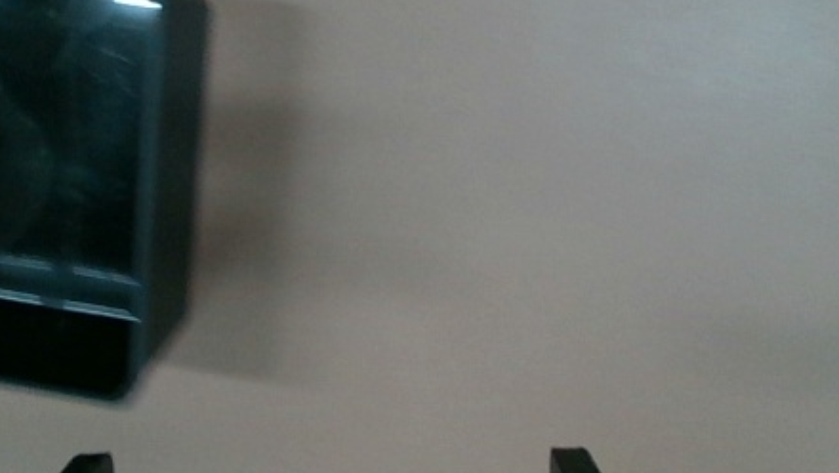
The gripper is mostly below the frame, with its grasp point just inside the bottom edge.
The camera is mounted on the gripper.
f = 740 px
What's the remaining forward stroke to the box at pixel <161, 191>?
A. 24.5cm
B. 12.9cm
A
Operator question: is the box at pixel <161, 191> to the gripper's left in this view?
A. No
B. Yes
B
